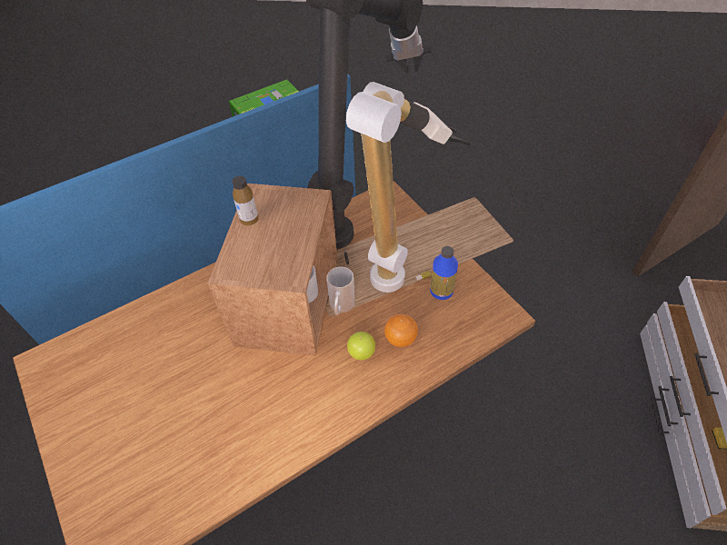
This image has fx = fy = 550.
Between point (405, 24) and the bottle located at (244, 202), the distance is 2.0 ft.
Relative to the camera, the mug located at (341, 294) sits at a depth of 4.5 ft.
The scene depth at the bottle located at (244, 202) is 4.0 ft.
Point (72, 273) and point (405, 24) differ in depth, and the closer of them is point (405, 24).
In this image, the depth of point (321, 353) is roughly 4.5 ft.
The scene depth at point (380, 212) is 4.0 ft.
From the viewpoint of this photo, point (378, 180) is 3.7 ft away.
